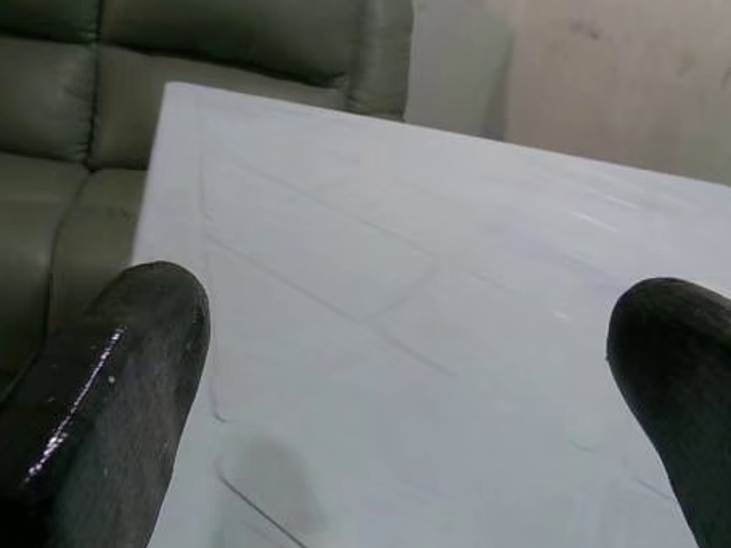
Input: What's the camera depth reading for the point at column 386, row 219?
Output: 43.4 cm
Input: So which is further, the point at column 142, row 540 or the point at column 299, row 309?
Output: the point at column 299, row 309
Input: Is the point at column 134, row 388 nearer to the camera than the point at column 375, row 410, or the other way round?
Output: the point at column 134, row 388
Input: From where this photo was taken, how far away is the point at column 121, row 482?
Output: 7.1 cm
